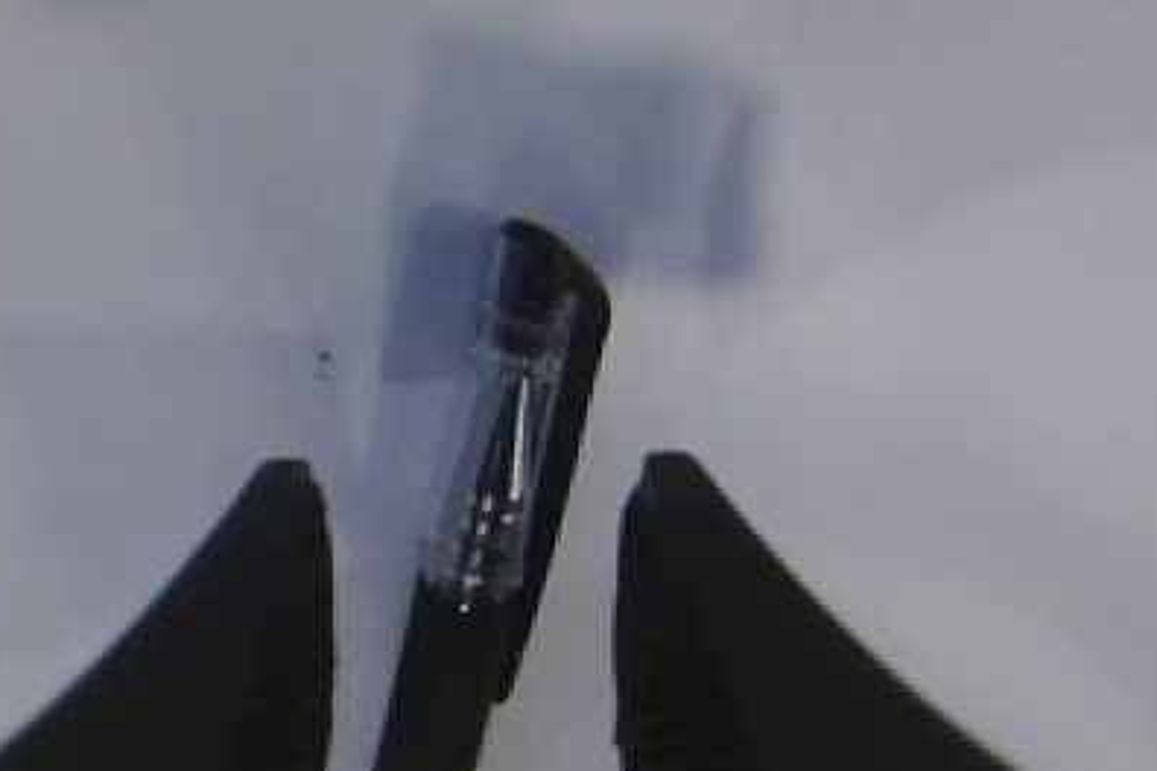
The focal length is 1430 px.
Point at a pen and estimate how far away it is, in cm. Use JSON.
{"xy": [521, 375], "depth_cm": 13.5}
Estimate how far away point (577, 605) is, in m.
0.151
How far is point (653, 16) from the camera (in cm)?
13.6
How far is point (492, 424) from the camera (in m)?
0.137
